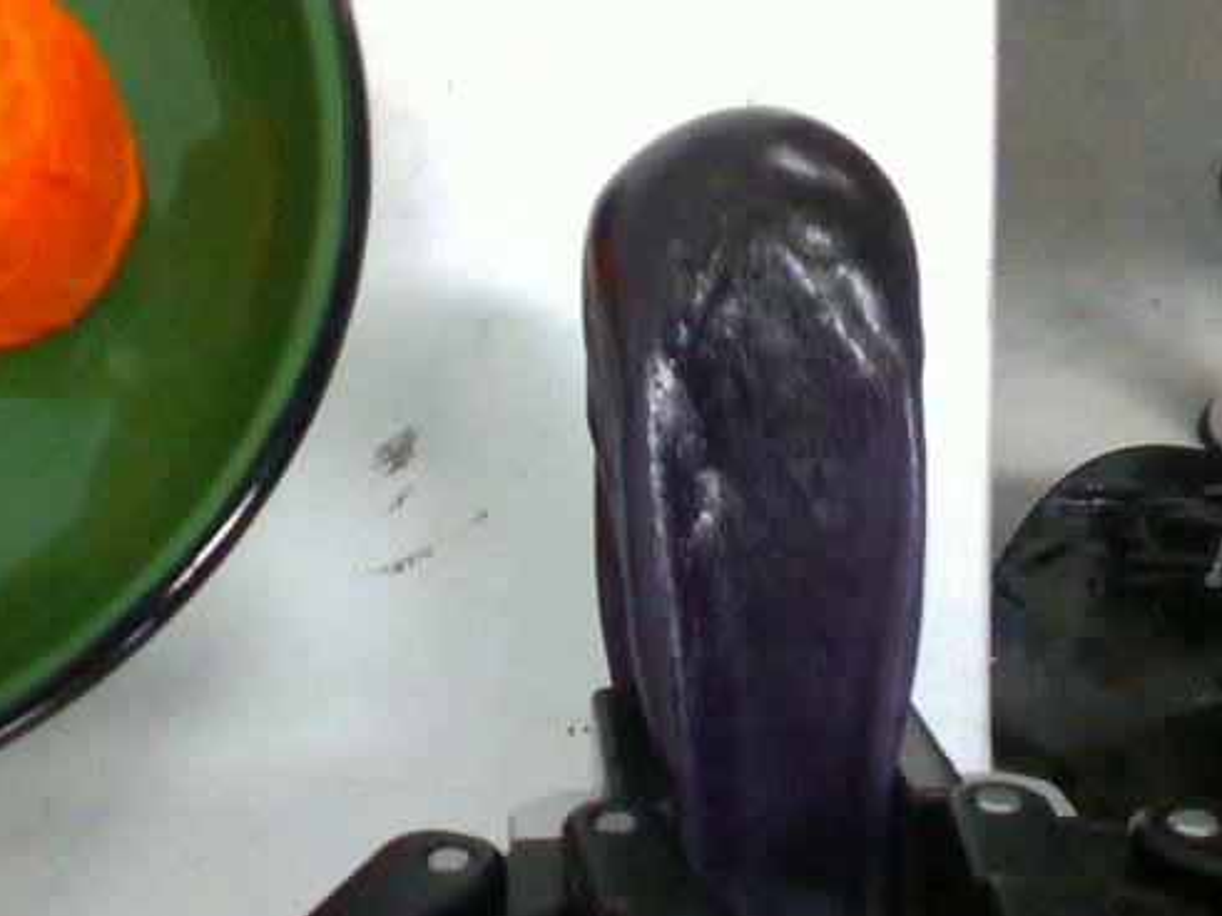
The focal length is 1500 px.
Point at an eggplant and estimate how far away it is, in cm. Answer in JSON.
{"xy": [772, 546], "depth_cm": 16.2}
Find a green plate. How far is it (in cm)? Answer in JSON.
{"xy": [83, 673], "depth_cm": 22.8}
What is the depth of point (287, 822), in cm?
24.8
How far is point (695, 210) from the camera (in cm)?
16.0
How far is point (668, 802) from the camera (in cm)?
16.6
